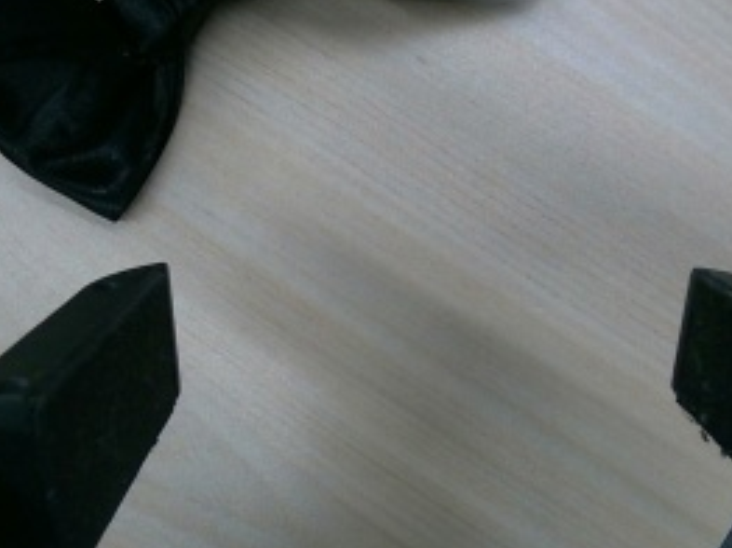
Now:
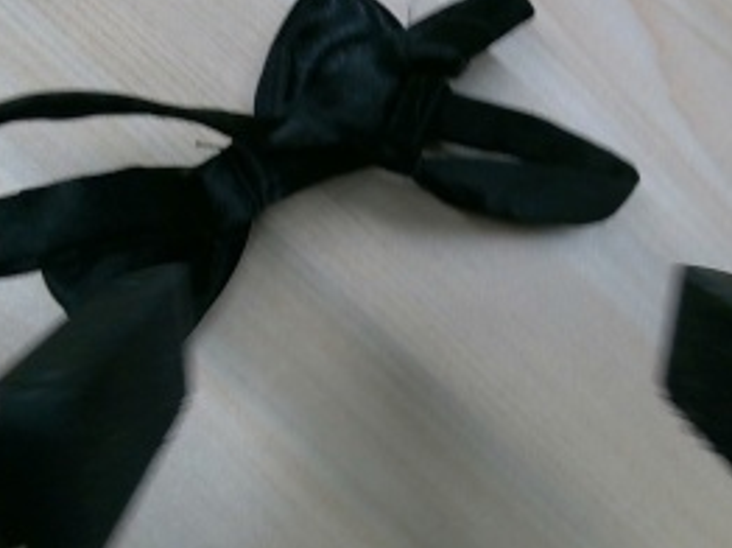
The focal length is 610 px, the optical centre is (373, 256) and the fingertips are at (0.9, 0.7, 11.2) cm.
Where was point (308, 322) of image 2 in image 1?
[265, 145]
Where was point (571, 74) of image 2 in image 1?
out of view
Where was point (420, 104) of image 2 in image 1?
out of view
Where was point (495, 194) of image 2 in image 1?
out of view
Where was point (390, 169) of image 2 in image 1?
out of view
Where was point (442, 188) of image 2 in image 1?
out of view
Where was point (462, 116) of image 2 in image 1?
out of view
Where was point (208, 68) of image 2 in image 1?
out of view
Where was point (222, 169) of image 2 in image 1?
out of view
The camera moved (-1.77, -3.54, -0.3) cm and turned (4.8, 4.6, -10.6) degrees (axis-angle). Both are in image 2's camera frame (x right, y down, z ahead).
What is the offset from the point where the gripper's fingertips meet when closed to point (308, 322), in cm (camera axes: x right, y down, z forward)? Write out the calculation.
Same point in image 1: (265, 145)
Lens distortion: small
Without the rotation = (265, 145) rotated by (-4.8, -4.6, 10.6) degrees = (233, 173)
Parallax in y = 173 − 322 = -149 px
Pixels from centre = 173 − 256 = -83 px
Depth = (focal length × move down − pixels from centre × move ahead) ÷ parallax = (610 × (-3.54) − (-83) × (-0.3)) ÷ (-149) = (-2159.4 − 24.9) ÷ (-149) = -2184.3 ÷ (-149) = 14.7 cm
Right of the camera = (x − centre x) × depth ÷ focal length = (308 − 373) × 14.7 ÷ 610 = -1.6 cm
Down from the camera = (y − centre y) × depth ÷ focal length = (322 − 256) × 14.7 ÷ 610 = 1.6 cm
From the fingertips = (right, down, depth) − fingertips = (-1.6, 1.6, 14.7) − (0.9, 0.7, 11.2) = (-2.5, 0.9, 3.5) cm
Between the fingers? no
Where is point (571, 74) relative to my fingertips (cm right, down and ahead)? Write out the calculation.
Same point in image 1: out of view, so can't triangulate
Depth by eye ≈ 15.9 cm
Right of the camera = (x − centre x) × depth ÷ focal length = (571 − 373) × 15.9 ÷ 610 = 5.2 cm
Down from the camera = (y − centre y) × depth ÷ focal length = (74 − 256) × 15.9 ÷ 610 = -4.7 cm
From the fingertips = (right, down, depth) − fingertips = (5.2, -4.7, 15.9) − (0.9, 0.7, 11.2) = (4.3, -5.4, 4.7) cm
Between the fingers? no
